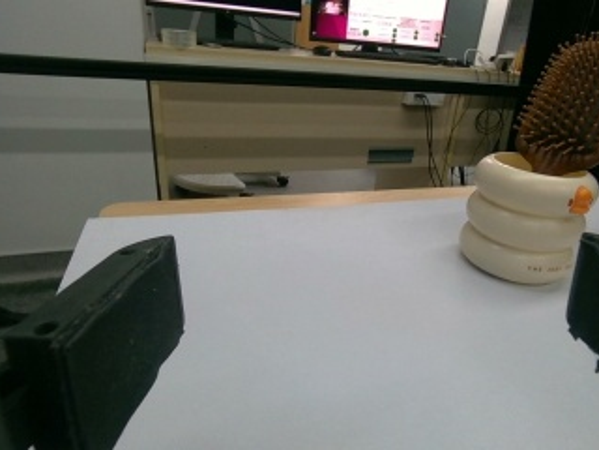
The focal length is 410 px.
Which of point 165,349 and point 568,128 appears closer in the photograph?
point 165,349

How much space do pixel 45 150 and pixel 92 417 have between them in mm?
1452

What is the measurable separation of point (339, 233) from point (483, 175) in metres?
0.153

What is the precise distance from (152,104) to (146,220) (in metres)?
1.048

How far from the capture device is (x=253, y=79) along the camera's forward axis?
3.590 feet

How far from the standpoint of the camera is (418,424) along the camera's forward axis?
0.701 ft

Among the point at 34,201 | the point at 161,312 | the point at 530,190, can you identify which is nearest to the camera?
the point at 161,312

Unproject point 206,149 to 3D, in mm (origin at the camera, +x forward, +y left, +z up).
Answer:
(1466, 324, 268)

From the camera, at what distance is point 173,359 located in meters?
0.254

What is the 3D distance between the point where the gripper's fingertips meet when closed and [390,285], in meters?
0.236

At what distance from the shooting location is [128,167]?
4.543ft

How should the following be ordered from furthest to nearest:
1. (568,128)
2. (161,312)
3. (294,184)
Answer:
(294,184), (568,128), (161,312)

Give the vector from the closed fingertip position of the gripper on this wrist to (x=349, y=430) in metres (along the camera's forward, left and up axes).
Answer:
(0.098, -0.007, -0.100)

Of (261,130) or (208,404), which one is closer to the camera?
(208,404)

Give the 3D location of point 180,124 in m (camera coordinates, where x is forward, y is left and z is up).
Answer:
(1.403, 0.397, 0.338)

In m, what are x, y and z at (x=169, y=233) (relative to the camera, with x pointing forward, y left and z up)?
(0.406, 0.126, -0.008)

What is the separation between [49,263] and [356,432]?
59.08 inches

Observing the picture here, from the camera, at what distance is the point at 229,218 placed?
0.444m

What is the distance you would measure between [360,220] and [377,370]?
0.758 feet

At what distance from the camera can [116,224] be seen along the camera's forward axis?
0.417m

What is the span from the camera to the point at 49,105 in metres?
1.247

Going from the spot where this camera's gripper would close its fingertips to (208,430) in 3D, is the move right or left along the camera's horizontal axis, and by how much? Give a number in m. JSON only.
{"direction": "left", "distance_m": 0.064}

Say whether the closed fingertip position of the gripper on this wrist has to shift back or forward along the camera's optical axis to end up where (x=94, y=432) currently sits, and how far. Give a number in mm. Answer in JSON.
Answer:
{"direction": "back", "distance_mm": 49}

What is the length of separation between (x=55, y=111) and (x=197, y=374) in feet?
4.201

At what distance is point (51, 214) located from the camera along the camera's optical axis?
1370mm

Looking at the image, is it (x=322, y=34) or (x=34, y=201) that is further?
(x=322, y=34)

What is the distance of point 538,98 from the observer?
363 millimetres
